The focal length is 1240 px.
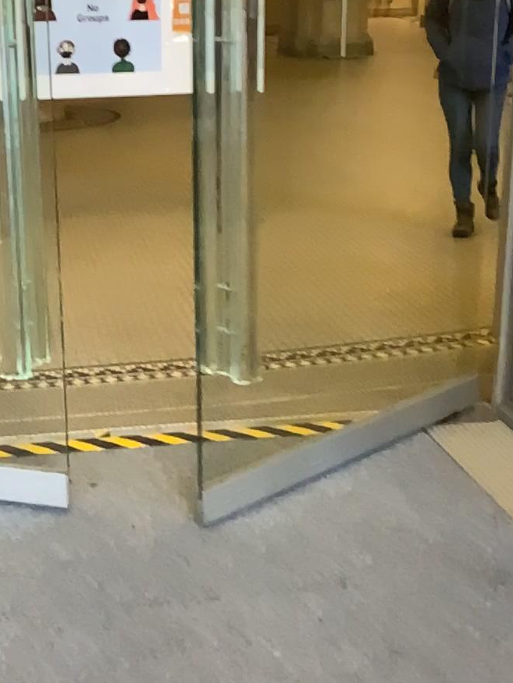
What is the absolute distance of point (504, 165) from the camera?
3.99 m

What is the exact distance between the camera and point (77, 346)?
4715 mm

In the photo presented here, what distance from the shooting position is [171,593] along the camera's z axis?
303 centimetres

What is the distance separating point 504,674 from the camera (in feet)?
8.89

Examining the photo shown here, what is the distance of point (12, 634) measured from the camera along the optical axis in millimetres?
2836

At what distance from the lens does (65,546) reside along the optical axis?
328 centimetres

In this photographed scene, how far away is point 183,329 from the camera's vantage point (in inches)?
195

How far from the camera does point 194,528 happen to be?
3.38m

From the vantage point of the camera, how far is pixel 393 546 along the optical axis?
10.8 feet
